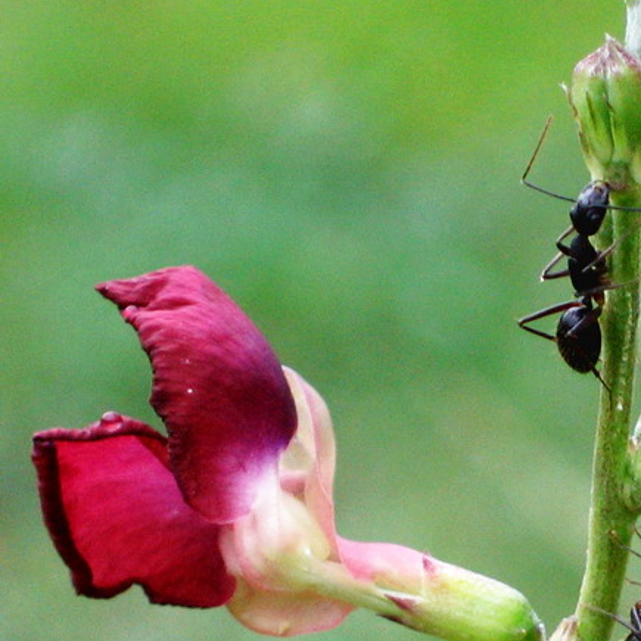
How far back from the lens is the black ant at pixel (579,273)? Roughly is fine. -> 103mm
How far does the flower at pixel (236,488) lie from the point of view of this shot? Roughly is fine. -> 106mm
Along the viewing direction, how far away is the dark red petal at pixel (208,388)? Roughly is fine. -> 103mm
